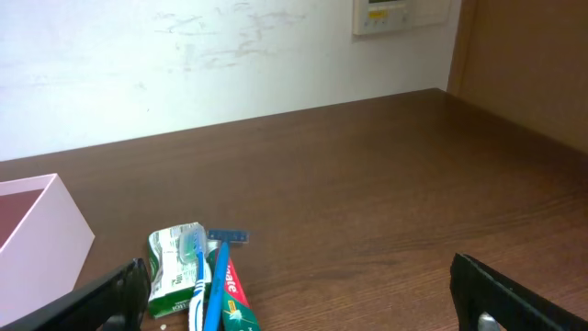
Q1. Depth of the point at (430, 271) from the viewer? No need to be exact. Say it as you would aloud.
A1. two hundred eighty-seven millimetres

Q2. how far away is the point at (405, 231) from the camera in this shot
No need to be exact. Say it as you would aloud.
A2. three hundred thirty-four millimetres

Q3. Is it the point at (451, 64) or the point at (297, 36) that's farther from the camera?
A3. the point at (451, 64)

